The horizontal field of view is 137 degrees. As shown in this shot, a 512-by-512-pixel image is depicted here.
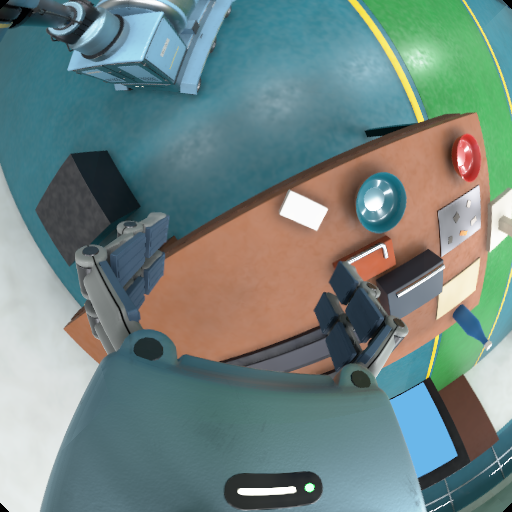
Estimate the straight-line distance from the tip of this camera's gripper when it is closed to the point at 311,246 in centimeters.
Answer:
41.6

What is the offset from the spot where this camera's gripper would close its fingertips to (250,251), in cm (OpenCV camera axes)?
(-0.9, -2.0, 39.2)

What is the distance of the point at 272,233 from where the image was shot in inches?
20.48

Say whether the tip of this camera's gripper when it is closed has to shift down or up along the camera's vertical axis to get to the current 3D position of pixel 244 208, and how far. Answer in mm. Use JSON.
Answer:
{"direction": "up", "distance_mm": 131}

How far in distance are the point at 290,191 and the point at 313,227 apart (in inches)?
4.02

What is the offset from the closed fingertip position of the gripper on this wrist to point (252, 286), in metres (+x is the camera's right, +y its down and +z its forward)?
(-0.005, 0.076, 0.439)

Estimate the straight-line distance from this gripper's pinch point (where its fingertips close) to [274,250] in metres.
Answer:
0.396

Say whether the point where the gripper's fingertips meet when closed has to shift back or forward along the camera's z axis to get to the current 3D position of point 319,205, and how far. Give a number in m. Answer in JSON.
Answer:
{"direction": "forward", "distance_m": 0.316}

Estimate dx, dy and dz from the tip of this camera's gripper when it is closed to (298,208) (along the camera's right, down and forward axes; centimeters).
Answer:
(10.1, -11.5, 32.0)

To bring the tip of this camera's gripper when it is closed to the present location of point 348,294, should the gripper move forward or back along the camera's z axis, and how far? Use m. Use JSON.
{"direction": "back", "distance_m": 0.023}

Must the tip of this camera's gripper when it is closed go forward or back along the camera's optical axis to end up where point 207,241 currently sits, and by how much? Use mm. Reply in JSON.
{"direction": "forward", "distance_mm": 379}

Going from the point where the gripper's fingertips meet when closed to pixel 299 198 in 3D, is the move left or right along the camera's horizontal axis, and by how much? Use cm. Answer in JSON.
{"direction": "right", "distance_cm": 10.2}

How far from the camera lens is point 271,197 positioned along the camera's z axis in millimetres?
493

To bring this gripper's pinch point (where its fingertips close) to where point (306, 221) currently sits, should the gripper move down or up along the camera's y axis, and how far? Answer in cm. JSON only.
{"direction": "up", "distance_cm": 8.8}

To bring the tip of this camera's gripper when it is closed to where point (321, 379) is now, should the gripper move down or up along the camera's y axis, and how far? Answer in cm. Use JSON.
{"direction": "down", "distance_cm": 2.9}

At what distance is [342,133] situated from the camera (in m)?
1.062

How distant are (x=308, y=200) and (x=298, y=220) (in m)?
0.052

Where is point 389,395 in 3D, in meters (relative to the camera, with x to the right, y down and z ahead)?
(2.273, 2.375, 2.602)

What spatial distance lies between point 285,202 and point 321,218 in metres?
0.094

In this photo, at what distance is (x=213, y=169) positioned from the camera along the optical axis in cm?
116.5
